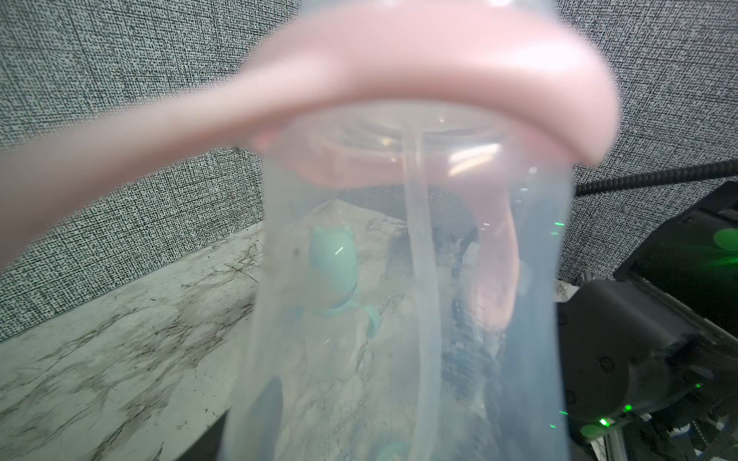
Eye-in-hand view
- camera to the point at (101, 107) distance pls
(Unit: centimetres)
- It's 36.6 cm away.
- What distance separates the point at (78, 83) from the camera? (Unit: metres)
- The point at (78, 83) sits about 0.341 m away.
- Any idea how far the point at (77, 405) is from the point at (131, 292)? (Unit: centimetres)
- approx 16.2 cm
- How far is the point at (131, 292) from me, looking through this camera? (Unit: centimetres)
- Around 40.0 cm.
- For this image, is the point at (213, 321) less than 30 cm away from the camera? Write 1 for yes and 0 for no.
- 0
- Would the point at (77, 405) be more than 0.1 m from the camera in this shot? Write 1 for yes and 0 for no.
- 1
